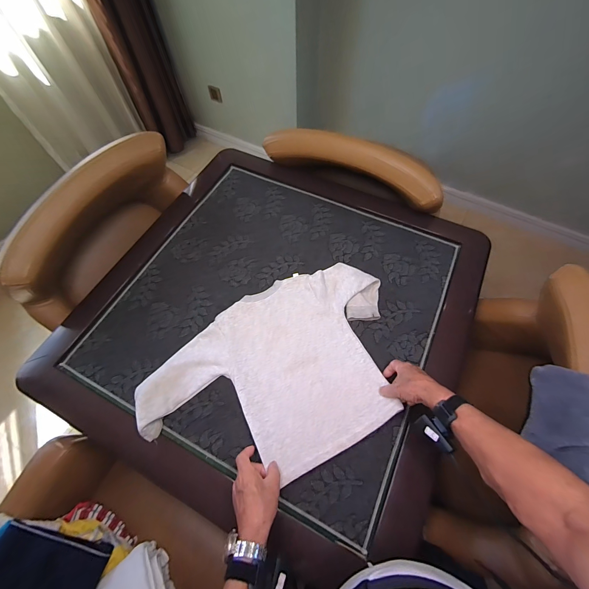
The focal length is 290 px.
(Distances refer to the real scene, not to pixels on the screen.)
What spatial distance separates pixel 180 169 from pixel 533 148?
2175mm

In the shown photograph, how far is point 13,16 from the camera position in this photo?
1.335 m

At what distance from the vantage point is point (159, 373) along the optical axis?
27.08 inches

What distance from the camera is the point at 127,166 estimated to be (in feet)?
2.701

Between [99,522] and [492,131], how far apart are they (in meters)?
2.203

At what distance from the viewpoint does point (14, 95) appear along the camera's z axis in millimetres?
1472

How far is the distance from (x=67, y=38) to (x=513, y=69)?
2.190m

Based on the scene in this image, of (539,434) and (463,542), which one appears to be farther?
(463,542)

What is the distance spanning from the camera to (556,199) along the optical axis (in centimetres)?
155.5

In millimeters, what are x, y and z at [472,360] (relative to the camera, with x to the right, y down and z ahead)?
(602, 223, 989)

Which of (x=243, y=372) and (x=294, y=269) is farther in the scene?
(x=294, y=269)

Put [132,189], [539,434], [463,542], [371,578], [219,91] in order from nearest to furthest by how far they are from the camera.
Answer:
[371,578]
[539,434]
[463,542]
[132,189]
[219,91]

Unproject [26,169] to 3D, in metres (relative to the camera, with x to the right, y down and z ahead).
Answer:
(-1.491, -0.697, 1.634)

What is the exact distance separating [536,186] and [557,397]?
5.113ft

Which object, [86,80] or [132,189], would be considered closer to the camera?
[132,189]

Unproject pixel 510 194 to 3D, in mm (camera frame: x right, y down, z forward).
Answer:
(1225, -565, 1662)

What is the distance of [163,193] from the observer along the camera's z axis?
3.522ft

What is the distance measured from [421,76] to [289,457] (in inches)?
71.67

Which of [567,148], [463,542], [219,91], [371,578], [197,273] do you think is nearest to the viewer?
[371,578]

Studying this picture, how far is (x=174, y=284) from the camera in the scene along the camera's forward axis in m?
0.821

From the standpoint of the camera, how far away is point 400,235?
0.880 metres

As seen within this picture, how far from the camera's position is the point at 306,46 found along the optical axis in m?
1.605

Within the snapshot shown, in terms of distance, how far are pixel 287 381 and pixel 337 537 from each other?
0.992 ft
